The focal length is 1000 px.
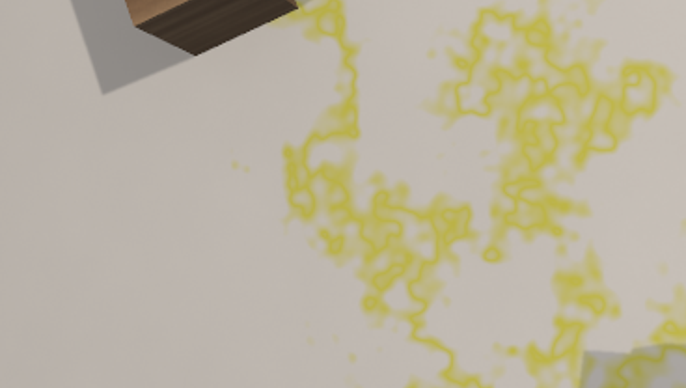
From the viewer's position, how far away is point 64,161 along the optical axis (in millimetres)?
269

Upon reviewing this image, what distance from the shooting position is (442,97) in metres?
0.24

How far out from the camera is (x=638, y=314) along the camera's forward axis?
0.713ft

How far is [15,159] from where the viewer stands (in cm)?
27.3

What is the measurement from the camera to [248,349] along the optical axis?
24.7 cm

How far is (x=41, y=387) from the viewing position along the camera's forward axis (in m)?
0.27

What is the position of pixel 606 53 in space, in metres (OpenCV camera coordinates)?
(0.061, -0.033, 0.225)

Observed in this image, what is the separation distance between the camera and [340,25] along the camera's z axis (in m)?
0.25

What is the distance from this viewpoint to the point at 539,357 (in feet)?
0.73

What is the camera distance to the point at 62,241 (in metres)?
0.27

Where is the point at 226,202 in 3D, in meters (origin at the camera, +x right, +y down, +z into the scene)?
(-0.028, 0.002, 0.253)
